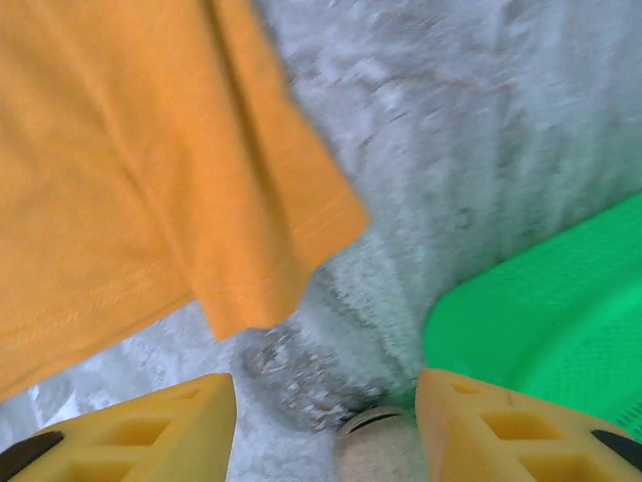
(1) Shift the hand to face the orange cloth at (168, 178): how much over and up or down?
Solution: left by 64 mm; up by 27 mm
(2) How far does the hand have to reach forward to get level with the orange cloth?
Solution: approx. 88 mm
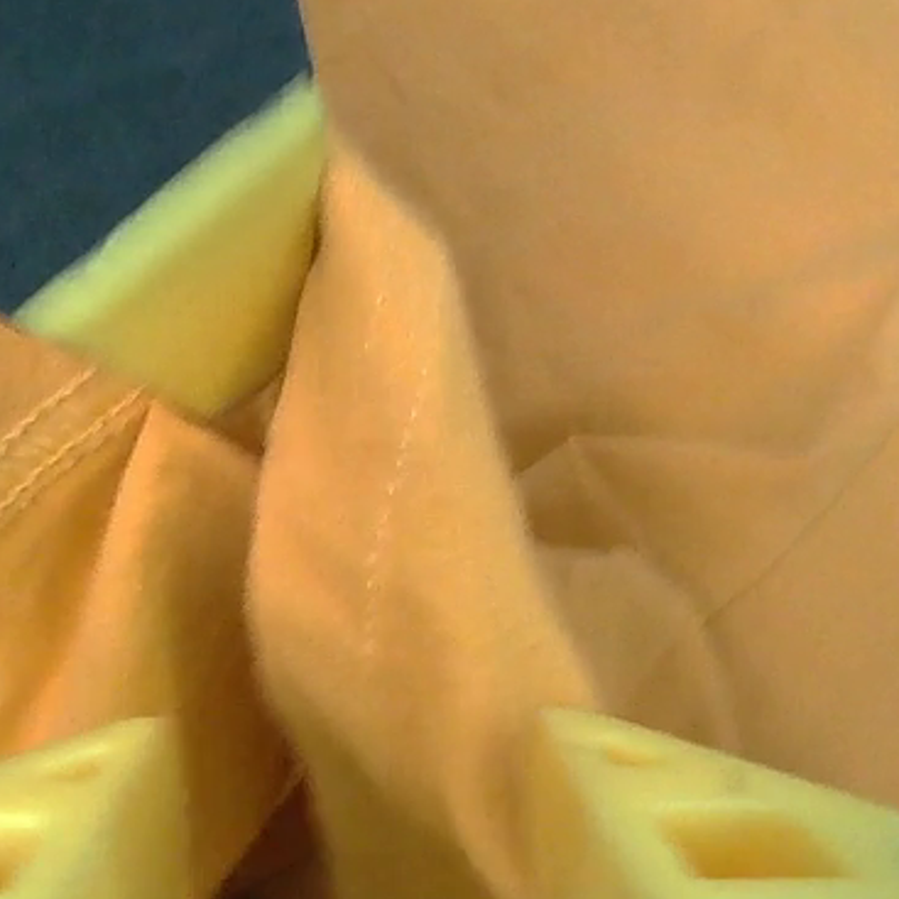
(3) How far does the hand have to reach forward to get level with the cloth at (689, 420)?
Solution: approx. 135 mm
